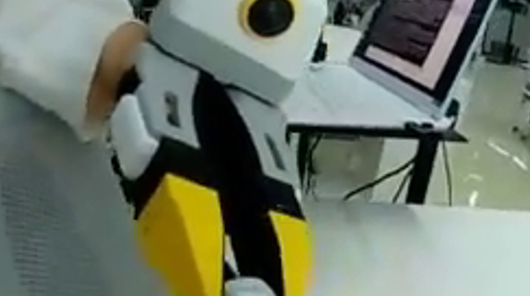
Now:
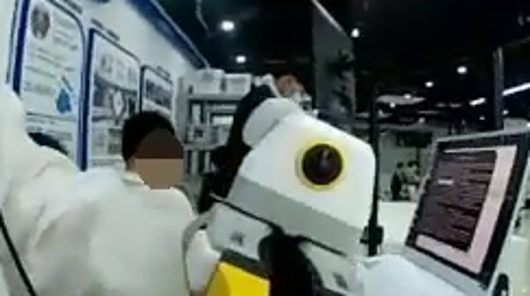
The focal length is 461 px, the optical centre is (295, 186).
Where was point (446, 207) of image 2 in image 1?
[402, 21]
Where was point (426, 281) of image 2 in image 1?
[373, 91]
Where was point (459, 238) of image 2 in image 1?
[413, 52]
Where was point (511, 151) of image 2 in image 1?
out of view
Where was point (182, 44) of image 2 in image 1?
out of view
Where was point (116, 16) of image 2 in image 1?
out of view
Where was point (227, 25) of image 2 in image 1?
out of view
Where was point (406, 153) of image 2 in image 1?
out of view
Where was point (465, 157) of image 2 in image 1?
out of view
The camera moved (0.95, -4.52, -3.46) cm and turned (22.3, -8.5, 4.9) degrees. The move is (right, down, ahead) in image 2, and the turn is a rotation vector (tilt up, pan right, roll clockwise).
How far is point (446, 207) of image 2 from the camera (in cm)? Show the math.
Match in image 1: (402, 21)
Lens distortion: too large to triangulate
Estimated depth: about 76.4 cm
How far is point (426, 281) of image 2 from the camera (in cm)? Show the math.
Match in image 1: (373, 91)
Lens distortion: too large to triangulate
Estimated depth: about 70.7 cm
